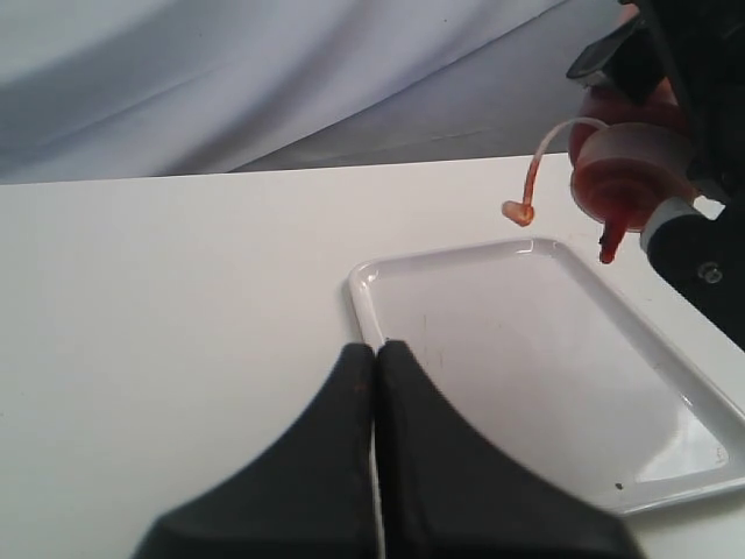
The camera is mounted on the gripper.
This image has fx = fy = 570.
**Question:** How far away from the fingertips is the tray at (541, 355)? Use cm. Leave out the unit.
**Answer:** 28.9

